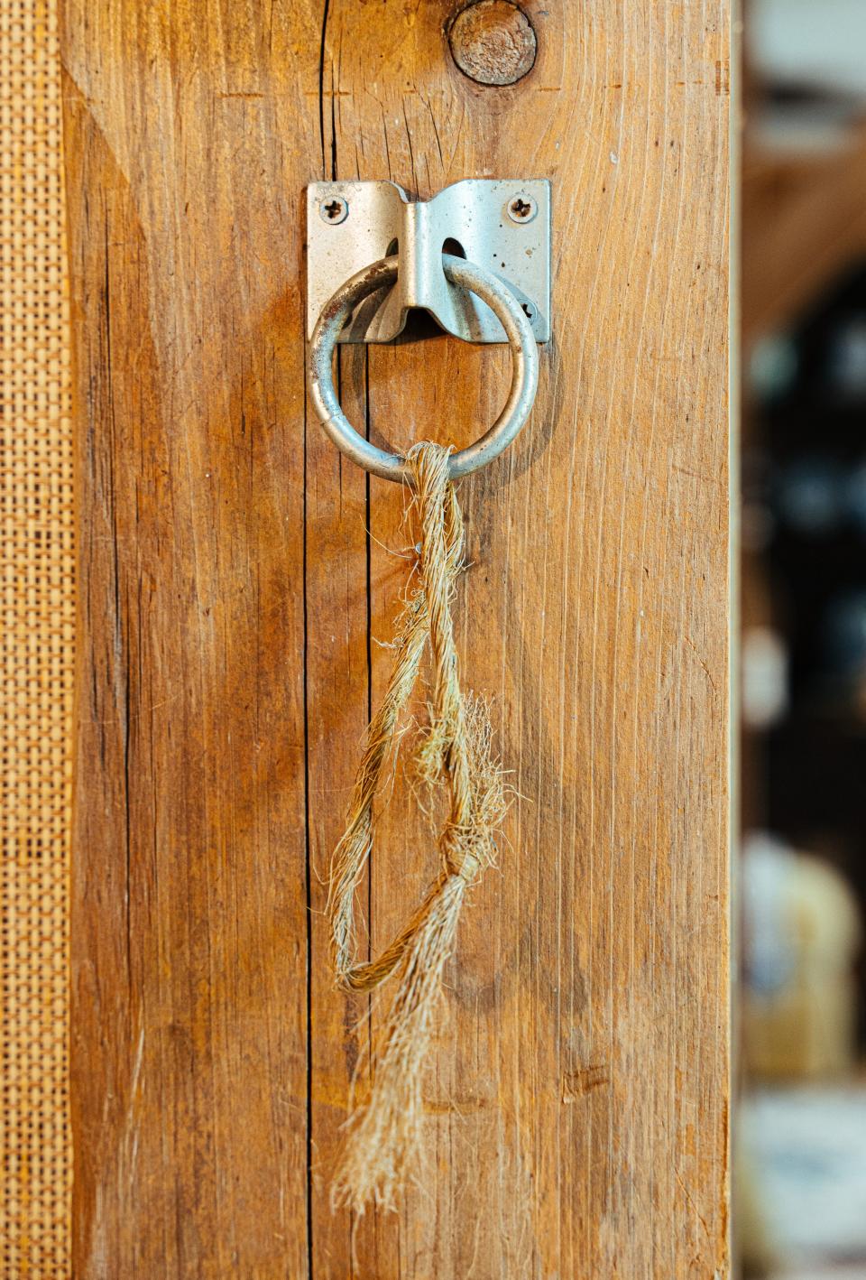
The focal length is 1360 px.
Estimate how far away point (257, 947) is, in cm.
34.6
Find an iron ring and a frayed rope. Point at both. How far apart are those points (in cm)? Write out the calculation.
Iron ring: pixel (514, 340), depth ≈ 31.6 cm
Frayed rope: pixel (462, 853), depth ≈ 31.3 cm
Difference across the image ≈ 11.9 cm
Depth difference = 31.6 - 31.3 = 0.3 cm
Straight-line distance = √(difference across the image² + depth difference²) = √(11.9² + 0.3²) = 11.9 cm
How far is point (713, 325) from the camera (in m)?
0.341
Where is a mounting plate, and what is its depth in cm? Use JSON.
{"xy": [419, 247], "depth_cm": 31.9}
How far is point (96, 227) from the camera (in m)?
0.346
